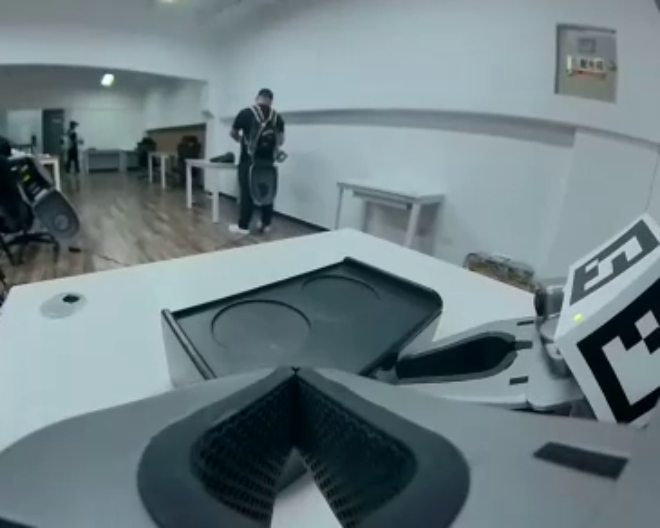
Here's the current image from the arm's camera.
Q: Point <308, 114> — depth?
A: 300.8 centimeters
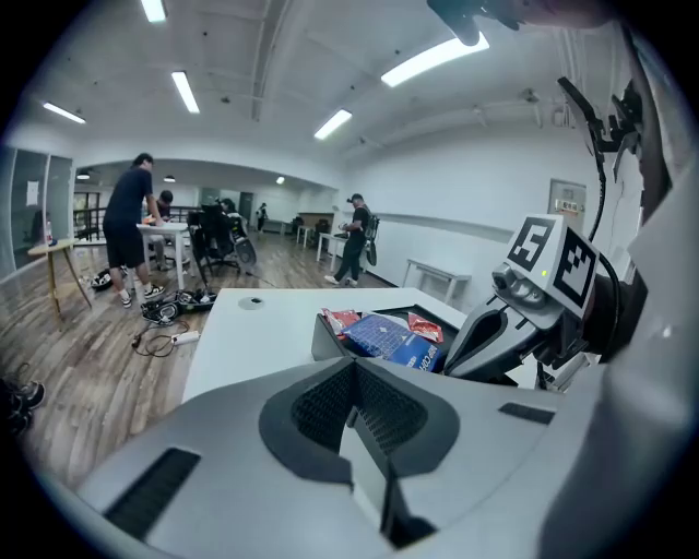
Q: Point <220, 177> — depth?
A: 327.7 centimeters
